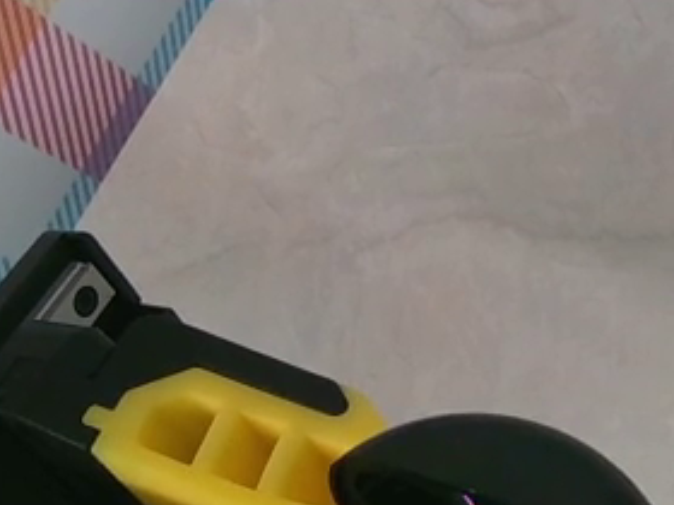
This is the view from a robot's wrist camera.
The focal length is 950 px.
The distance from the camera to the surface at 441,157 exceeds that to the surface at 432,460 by 388 millimeters.
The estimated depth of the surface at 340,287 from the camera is 512 millimeters.
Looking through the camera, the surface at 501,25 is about 514 millimeters away.
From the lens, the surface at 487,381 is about 428 millimeters away.
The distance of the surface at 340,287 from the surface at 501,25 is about 169 millimeters.
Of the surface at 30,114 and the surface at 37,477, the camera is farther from the surface at 30,114.
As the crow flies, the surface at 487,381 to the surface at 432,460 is 320 millimeters.
